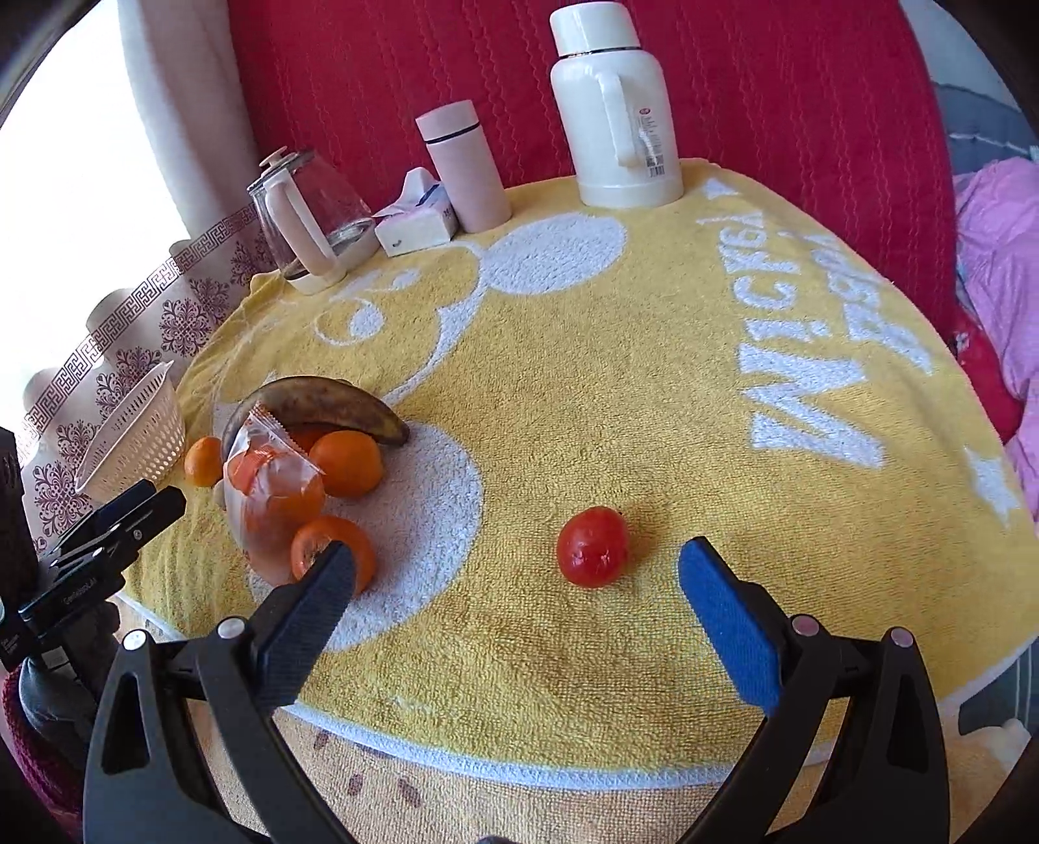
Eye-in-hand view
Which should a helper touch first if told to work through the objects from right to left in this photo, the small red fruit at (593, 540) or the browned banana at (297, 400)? the small red fruit
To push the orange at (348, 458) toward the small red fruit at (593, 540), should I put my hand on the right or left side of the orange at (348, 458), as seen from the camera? left
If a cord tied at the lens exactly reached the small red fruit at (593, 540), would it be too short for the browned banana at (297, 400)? yes
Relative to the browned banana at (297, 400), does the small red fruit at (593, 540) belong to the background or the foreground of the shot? the foreground
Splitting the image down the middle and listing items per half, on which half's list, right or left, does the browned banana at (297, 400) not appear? right
